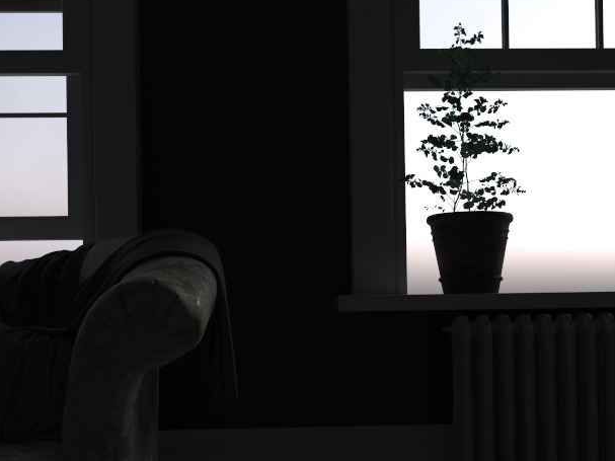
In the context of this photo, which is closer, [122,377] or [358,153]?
[122,377]

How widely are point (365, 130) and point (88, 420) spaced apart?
2069mm

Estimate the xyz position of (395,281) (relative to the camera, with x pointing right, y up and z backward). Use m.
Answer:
(0.39, -0.22, -3.96)

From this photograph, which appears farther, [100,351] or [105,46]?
[105,46]

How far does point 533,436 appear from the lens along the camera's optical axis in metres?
3.62

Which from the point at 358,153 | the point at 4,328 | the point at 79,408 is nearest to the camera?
the point at 79,408

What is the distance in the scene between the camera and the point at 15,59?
13.1 feet

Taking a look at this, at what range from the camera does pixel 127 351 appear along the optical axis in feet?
7.66

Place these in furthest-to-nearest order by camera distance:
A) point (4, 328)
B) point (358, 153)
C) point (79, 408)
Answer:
point (358, 153), point (4, 328), point (79, 408)

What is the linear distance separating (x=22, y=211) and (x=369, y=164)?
5.06 ft

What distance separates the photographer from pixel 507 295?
148 inches

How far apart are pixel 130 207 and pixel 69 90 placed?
0.60 metres

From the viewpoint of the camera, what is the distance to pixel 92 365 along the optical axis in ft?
7.66

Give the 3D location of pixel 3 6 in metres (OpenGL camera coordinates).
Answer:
(-1.33, 0.97, -4.03)

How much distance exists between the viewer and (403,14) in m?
4.05

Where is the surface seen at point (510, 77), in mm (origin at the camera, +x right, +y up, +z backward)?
(912, 685, -4094)

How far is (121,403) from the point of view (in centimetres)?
233

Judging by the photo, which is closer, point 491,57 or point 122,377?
point 122,377

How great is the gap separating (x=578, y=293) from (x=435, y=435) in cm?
89

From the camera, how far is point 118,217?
391cm

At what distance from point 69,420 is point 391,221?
1964 mm

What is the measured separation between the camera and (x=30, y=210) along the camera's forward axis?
13.2 ft

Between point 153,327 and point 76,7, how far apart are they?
7.07 feet
